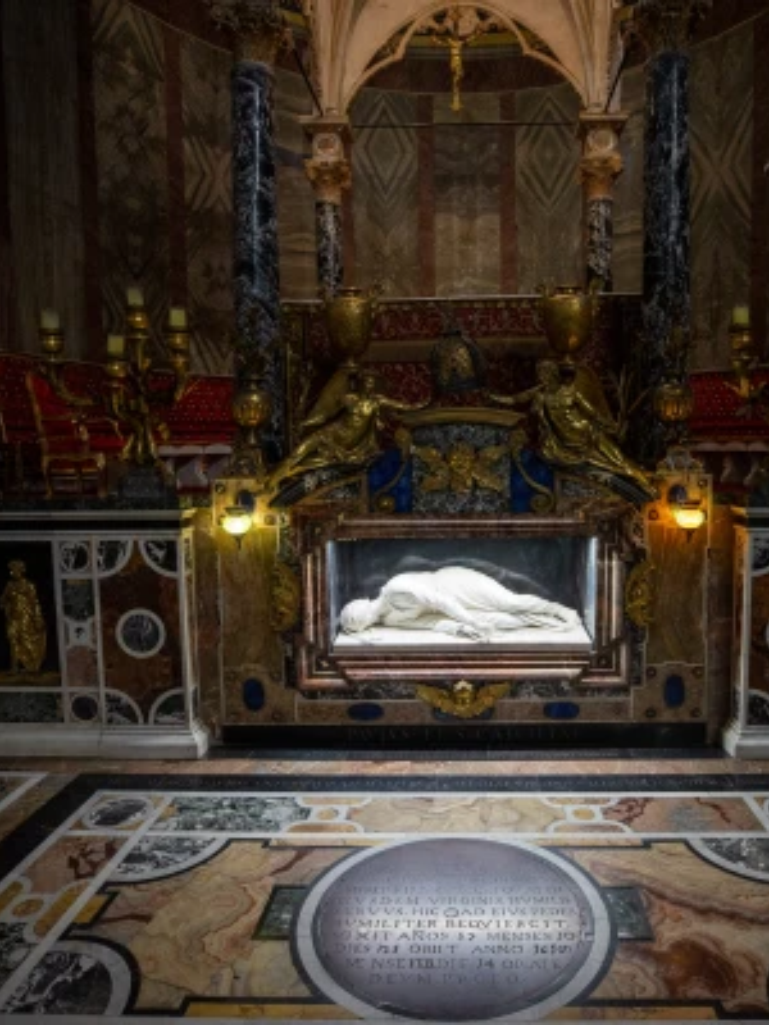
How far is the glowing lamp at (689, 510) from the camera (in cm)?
416.8
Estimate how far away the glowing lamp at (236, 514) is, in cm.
415.6
